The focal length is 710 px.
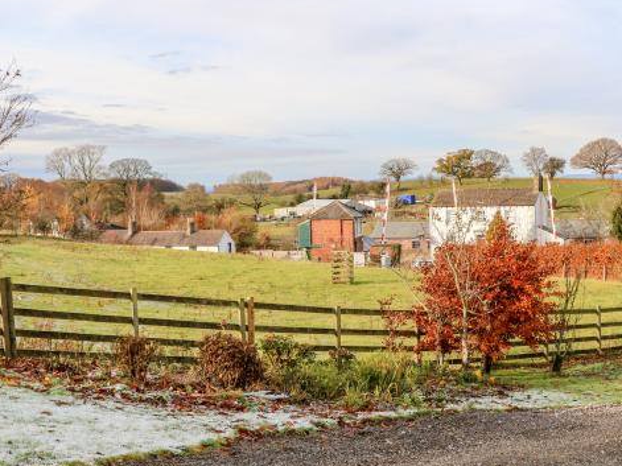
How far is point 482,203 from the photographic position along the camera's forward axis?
786 inches

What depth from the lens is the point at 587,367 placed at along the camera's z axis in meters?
20.5

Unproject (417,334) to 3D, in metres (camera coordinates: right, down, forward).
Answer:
(2.69, 2.55, 17.86)

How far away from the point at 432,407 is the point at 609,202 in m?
58.2

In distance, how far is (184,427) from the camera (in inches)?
424

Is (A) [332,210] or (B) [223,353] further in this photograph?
(A) [332,210]

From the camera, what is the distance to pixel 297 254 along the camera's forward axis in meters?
75.0

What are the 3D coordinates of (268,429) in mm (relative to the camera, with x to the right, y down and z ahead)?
(-629, 2985, 11053)

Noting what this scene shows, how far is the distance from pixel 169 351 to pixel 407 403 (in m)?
8.34

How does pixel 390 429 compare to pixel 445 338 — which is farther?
pixel 445 338

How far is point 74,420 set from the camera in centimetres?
1044

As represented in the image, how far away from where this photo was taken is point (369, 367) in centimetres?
1499

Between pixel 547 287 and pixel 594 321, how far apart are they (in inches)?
605

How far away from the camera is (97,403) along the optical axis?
1162cm

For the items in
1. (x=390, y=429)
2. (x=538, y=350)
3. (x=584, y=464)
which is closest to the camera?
(x=584, y=464)

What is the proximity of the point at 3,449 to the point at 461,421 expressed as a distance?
7225mm

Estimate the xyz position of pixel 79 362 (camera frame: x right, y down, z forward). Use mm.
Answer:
(-4510, 2531, 14528)

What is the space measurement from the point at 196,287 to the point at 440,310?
992 inches

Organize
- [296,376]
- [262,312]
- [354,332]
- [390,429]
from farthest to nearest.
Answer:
[262,312]
[354,332]
[296,376]
[390,429]

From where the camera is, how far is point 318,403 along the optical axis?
43.8 feet

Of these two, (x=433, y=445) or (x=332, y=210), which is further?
(x=332, y=210)

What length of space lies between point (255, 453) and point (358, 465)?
1.43 m

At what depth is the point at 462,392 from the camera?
15115 millimetres
